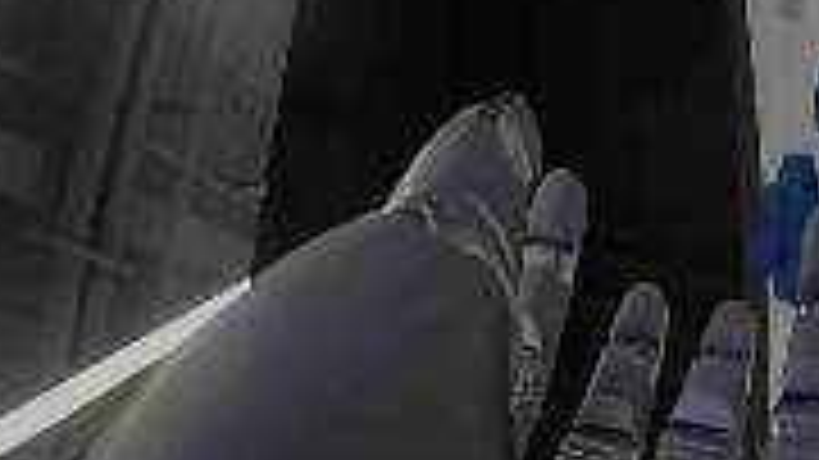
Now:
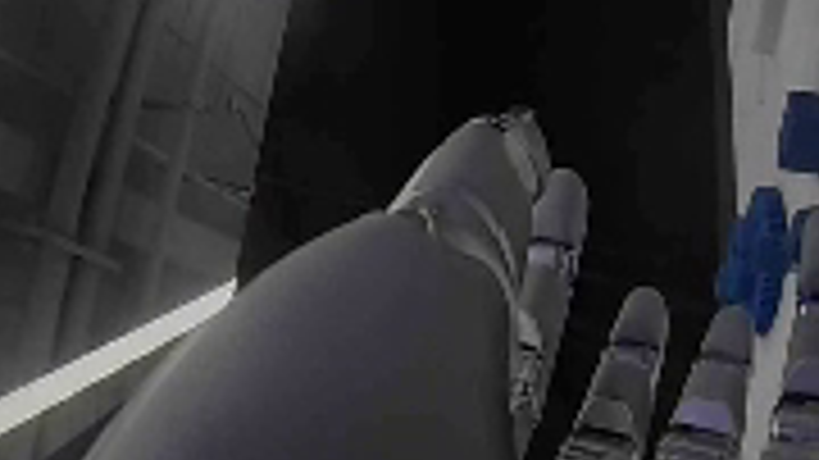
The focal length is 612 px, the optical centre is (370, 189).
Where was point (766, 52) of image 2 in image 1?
[790, 17]
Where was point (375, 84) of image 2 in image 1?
[385, 75]
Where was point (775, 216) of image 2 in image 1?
[808, 183]
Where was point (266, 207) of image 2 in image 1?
[279, 204]
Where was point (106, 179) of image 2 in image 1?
[118, 184]
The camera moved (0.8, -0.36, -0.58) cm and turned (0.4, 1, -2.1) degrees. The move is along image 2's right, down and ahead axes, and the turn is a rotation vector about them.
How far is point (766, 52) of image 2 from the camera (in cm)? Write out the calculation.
Match in image 1: (790, 17)
Lens distortion: too large to triangulate
Depth by eye ≈ 27.7 cm
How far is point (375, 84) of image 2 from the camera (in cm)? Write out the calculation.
Match in image 1: (385, 75)
Lens distortion: too large to triangulate
Depth by eye ≈ 175.1 cm
